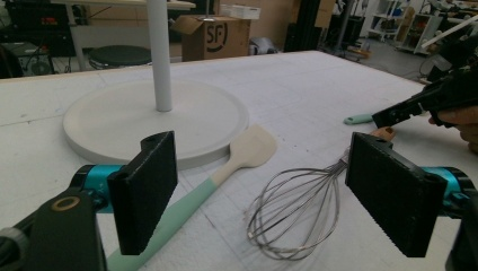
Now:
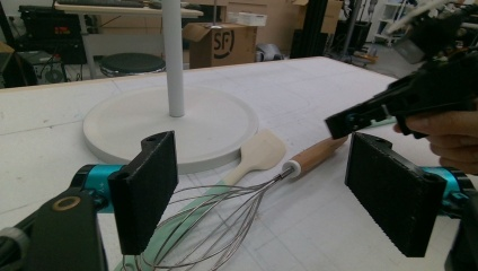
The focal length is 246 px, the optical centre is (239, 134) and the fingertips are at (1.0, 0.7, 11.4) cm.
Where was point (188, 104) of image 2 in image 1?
[177, 98]
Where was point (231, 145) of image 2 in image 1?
[220, 140]
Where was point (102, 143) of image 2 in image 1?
[83, 140]
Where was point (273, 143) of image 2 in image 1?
[264, 139]
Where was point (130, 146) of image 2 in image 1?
[114, 142]
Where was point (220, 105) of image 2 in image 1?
[210, 99]
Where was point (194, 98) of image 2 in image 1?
[183, 92]
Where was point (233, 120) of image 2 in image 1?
[223, 115]
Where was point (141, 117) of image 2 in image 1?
[126, 112]
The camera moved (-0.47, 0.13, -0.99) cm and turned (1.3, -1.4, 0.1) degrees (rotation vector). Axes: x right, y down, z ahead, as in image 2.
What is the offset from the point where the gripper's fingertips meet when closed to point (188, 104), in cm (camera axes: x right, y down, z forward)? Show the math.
Same point in image 1: (177, 98)
Lens distortion: small
Corrected for the turn = (177, 98) rotated by (-1.3, 1.4, -0.1) degrees = (183, 104)
Shift in x = 183 - 188 = -5 px, too small to triangulate
Depth by eye ≈ 34.1 cm
Right of the camera = (x - centre x) × depth / focal length = (188 - 239) × 34.1 / 246 = -7.1 cm
Down from the camera = (y - centre y) × depth / focal length = (104 - 134) × 34.1 / 246 = -4.2 cm
From the fingertips = (right, down, depth) - fingertips = (-7.1, -4.2, 34.1) - (1.0, 0.7, 11.4) = (-8.1, -4.9, 22.7) cm
Is that point where the fingertips would close? no
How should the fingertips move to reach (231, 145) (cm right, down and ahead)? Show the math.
Same point in image 1: (220, 140)
Lens distortion: small
Corrected for the turn = (220, 140) rotated by (-1.3, 1.4, -0.1) degrees = (226, 146)
Shift in x = 226 - 231 = -5 px, too small to triangulate
Depth by eye ≈ 26.5 cm
Right of the camera = (x - centre x) × depth / focal length = (231 - 239) × 26.5 / 246 = -0.9 cm
Down from the camera = (y - centre y) × depth / focal length = (145 - 134) × 26.5 / 246 = 1.2 cm
From the fingertips = (right, down, depth) - fingertips = (-0.9, 1.2, 26.5) - (1.0, 0.7, 11.4) = (-1.9, 0.5, 15.1) cm
Is that point where the fingertips would close? no
